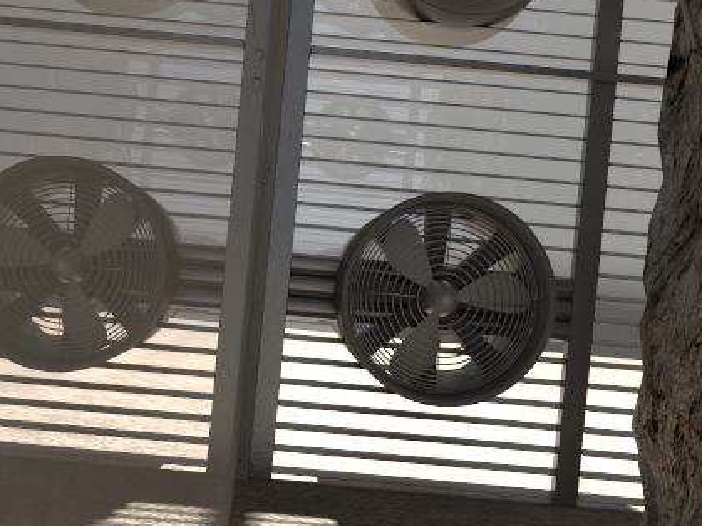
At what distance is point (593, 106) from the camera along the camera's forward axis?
41.0 ft

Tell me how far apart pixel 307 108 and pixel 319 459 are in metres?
2.96

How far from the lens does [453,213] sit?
11420mm

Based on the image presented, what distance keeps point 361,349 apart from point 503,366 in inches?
46.5

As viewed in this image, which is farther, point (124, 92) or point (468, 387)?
point (468, 387)

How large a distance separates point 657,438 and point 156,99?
8.39 m

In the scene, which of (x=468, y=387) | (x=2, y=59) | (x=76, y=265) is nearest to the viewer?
(x=2, y=59)

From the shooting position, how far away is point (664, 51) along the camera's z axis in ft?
41.5

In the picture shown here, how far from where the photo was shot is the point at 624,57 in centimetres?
1265

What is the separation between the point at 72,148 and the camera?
1030 millimetres

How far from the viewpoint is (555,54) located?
12.6m

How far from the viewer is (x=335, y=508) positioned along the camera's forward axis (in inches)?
437

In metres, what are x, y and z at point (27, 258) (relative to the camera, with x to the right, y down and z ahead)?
(-0.19, 0.00, 0.88)

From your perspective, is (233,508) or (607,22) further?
(607,22)

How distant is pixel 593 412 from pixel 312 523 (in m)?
3.31

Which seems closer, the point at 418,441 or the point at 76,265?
the point at 76,265

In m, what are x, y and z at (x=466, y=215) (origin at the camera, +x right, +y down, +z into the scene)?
(0.88, -0.36, 11.43)

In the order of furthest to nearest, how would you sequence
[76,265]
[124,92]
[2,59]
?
[124,92]
[76,265]
[2,59]

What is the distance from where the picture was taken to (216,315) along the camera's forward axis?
4.07 metres

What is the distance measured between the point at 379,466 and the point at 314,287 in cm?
161

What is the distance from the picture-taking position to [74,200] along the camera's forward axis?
1061mm

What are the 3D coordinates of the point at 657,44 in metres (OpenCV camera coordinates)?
(2.53, -1.80, 12.44)

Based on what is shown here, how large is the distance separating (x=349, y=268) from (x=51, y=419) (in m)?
9.97
